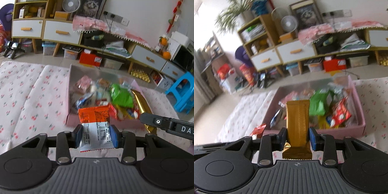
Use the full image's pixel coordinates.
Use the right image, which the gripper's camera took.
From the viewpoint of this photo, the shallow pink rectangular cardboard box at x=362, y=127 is 17.5 cm away.
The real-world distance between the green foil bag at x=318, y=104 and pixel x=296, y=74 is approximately 106.9 cm.
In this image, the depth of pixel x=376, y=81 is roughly 29.5 cm.
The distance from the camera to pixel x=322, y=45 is 90.2 cm.
